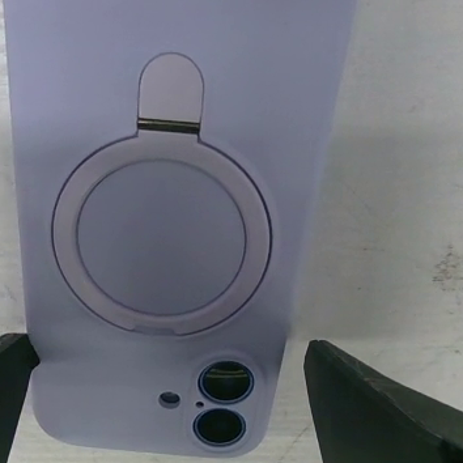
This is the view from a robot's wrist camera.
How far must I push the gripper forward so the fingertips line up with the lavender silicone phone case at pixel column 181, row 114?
Around 0.027 meters to go.
